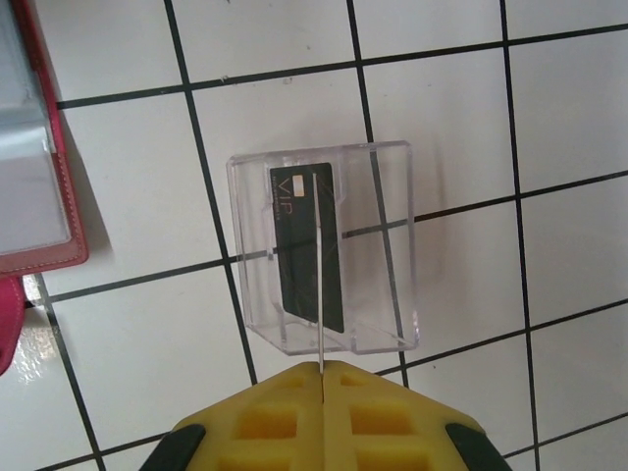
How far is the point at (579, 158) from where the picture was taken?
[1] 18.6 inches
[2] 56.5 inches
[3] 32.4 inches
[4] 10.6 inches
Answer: [4] 10.6 inches
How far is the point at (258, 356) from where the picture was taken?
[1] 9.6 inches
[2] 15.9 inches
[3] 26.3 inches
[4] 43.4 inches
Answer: [1] 9.6 inches
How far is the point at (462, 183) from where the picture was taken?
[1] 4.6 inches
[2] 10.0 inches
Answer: [2] 10.0 inches
